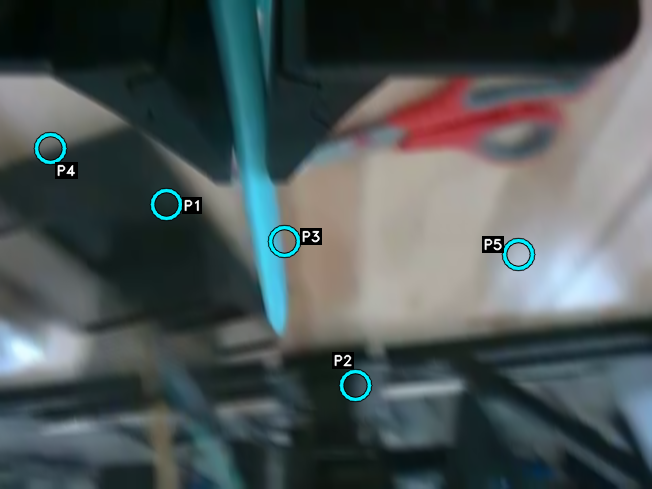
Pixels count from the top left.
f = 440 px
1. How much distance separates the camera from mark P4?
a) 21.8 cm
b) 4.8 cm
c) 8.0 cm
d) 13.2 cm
a) 21.8 cm
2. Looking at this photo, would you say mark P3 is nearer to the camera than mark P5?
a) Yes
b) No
a) Yes
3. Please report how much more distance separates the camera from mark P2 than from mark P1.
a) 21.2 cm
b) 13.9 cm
a) 21.2 cm
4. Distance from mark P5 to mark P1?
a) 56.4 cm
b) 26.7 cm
b) 26.7 cm
